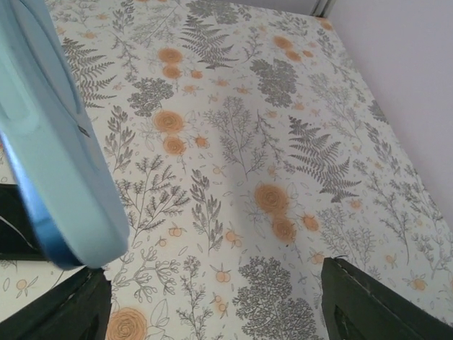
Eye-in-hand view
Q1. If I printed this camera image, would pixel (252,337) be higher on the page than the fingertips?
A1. No

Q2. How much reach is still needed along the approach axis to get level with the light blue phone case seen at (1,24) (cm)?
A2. About 1.5 cm

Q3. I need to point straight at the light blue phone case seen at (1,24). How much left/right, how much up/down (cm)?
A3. Left: 5.7 cm and up: 7.1 cm

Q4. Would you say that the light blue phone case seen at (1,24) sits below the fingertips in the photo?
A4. No

